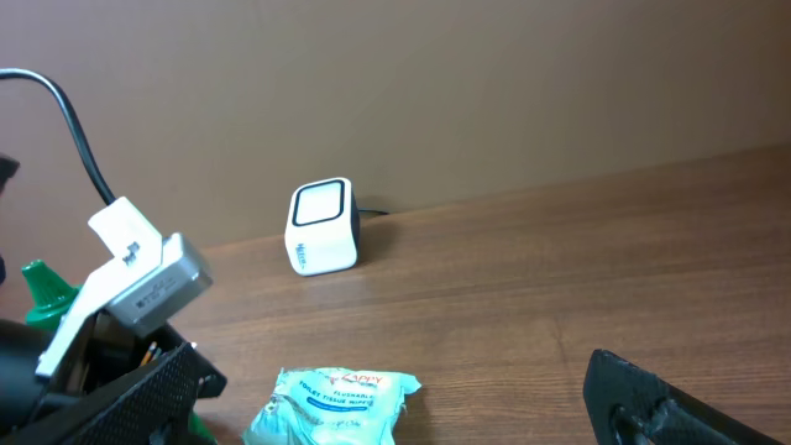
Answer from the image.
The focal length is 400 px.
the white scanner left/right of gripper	left
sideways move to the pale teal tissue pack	left by 4.3 cm
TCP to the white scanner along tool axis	38.6 cm
